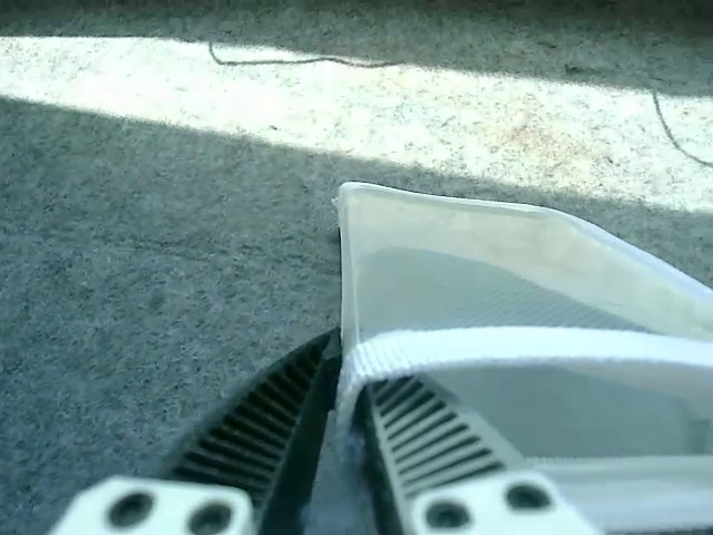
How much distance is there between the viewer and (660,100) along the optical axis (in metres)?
0.340

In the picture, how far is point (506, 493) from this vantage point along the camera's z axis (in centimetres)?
7.4

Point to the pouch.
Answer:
[501,290]

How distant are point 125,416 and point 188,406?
0.111 ft

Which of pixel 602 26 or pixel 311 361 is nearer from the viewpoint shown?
pixel 311 361

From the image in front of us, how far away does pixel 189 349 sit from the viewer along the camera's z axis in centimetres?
28.4

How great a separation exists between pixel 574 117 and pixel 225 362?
27.1 centimetres

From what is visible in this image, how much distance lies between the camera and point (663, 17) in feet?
1.205

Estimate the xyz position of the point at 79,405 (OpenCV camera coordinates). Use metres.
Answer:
(-0.149, 0.075, 0.274)

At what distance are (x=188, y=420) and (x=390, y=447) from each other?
209 mm

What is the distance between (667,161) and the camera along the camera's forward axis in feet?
1.058

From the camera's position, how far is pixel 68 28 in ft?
1.217

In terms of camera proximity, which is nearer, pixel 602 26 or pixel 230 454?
pixel 230 454

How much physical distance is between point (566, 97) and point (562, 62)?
30mm

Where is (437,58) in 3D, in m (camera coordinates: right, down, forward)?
(0.058, -0.147, 0.356)

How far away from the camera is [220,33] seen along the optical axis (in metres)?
0.367

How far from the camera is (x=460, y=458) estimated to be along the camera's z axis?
8.4 cm

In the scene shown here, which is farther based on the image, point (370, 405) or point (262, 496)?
point (370, 405)
